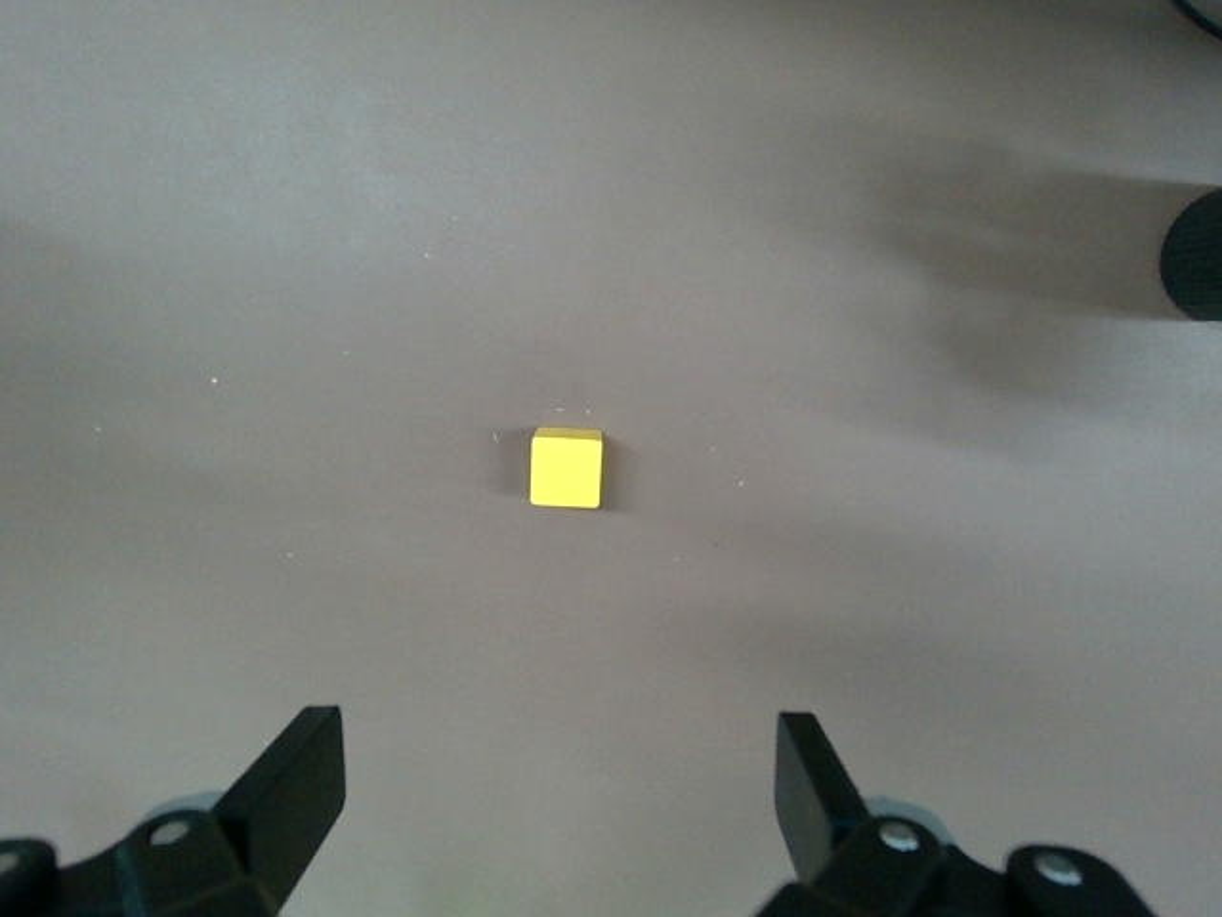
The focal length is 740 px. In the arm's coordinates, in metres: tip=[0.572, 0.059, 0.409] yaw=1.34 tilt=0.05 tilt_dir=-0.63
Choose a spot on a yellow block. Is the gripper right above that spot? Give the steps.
Yellow block: pixel (566, 457)
Spot straight below the gripper: (607, 451)
Error right in the image ≈ -0.028 m
Error up in the image ≈ 0.004 m
Image right, in the arm's axes = (cos(yaw), sin(yaw)) = (cos(1.34), sin(1.34)) = (0.229, 0.973)
Image up, in the arm's axes = (-sin(yaw), cos(yaw)) = (-0.973, 0.229)
Move = error right × image right + error up × image up = -0.028 × (0.229, 0.973) + 0.004 × (-0.973, 0.229) = (-0.010, -0.026) m
Target = tip + move = (0.572, 0.059) + (-0.010, -0.026) = (0.562, 0.033) m
Distance to move = √((-0.010)² + (-0.026)²) = 0.028 m
Lined up (within 0.02 m)? 0.028 ≥ 0.02, so no
